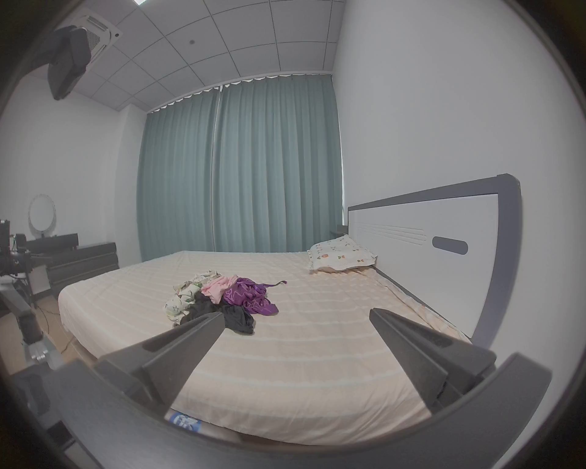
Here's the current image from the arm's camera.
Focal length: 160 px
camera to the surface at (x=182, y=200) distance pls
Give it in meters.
2.02

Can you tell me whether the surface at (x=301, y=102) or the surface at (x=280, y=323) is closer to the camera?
surface at (x=280, y=323)

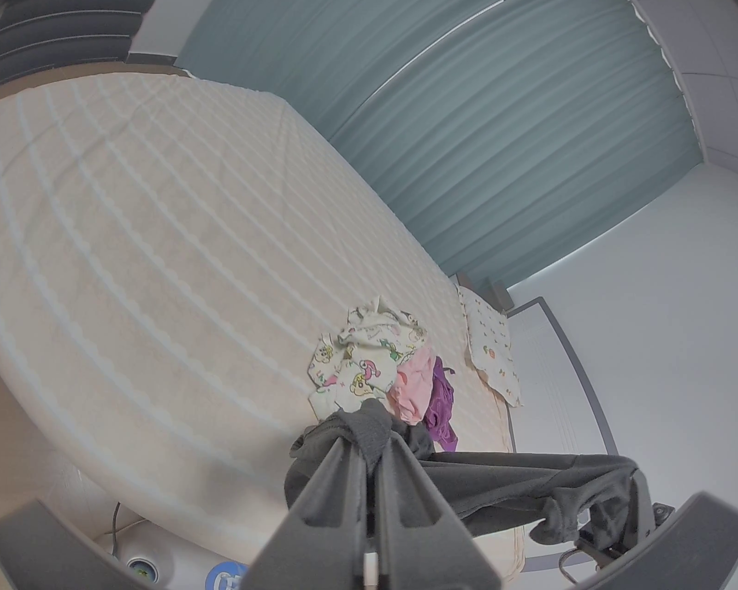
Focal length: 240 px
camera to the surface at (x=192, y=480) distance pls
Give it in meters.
0.18

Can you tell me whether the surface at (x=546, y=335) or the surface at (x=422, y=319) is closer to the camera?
surface at (x=422, y=319)

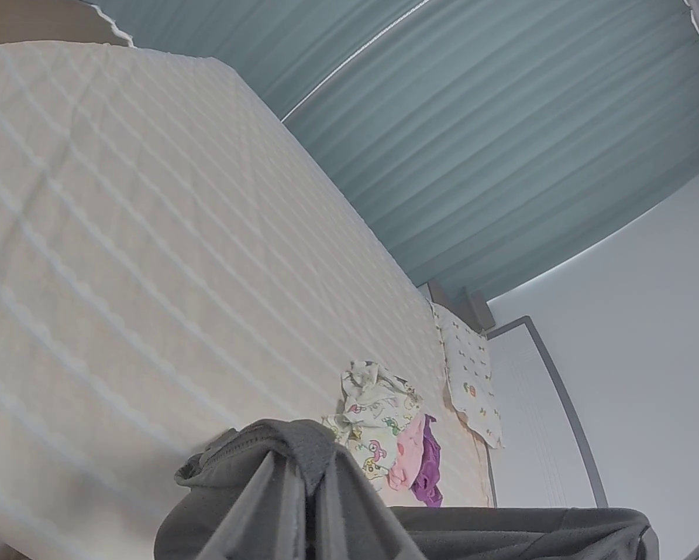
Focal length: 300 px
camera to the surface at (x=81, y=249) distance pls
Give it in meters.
0.30

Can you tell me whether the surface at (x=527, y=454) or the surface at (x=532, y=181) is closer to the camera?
surface at (x=527, y=454)

